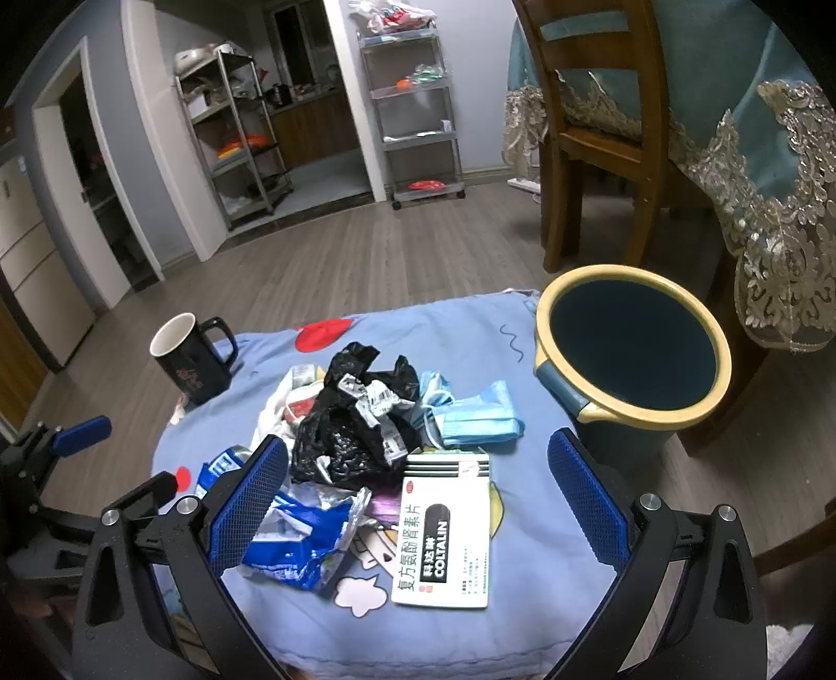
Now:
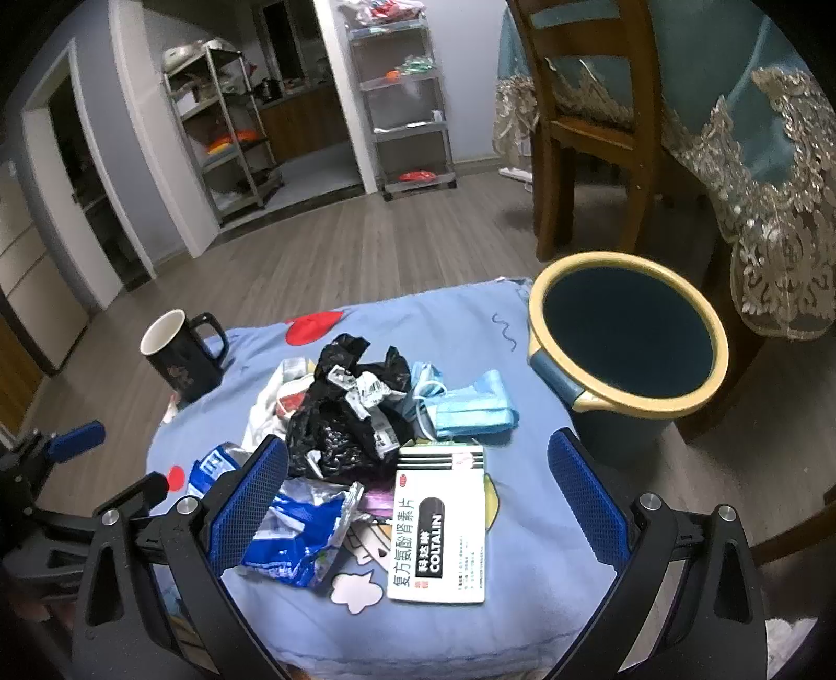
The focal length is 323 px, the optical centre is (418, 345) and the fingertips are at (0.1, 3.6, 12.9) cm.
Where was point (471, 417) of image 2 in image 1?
[477, 426]
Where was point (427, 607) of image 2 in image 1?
[431, 611]
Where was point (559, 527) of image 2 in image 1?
[563, 535]
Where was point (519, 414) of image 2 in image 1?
[524, 424]
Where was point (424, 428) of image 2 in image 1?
[431, 436]
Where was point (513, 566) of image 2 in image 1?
[517, 572]
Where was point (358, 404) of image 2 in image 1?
[368, 412]
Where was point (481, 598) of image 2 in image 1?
[484, 603]
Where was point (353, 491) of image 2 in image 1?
[361, 497]
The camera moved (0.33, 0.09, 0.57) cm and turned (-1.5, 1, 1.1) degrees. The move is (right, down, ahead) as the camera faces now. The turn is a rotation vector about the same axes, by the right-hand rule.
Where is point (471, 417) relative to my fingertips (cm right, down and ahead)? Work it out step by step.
In image 1: (477, 426)
Lens distortion: small
With the camera's turn undone = (477, 426) rotated by (1.5, -1, -1.1) degrees = (472, 416)
Disparity in x = 472 − 471 = 1 px, too small to triangulate
Estimated depth ≈ 25.8 cm
Right of the camera ≈ 4.3 cm
Down from the camera ≈ 5.9 cm
Offset = (right, down, depth) − fingertips = (4.3, 5.9, 25.8) − (0.1, 3.6, 12.9) = (4.2, 2.3, 12.9) cm
Between the fingers? no
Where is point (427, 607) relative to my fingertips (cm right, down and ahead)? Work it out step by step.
In image 1: (431, 611)
Lens distortion: too large to triangulate
Estimated depth ≈ 18.4 cm
Right of the camera ≈ 0.7 cm
Down from the camera ≈ 19.8 cm
Offset = (right, down, depth) − fingertips = (0.7, 19.8, 18.4) − (0.1, 3.6, 12.9) = (0.6, 16.2, 5.5) cm
Between the fingers? no
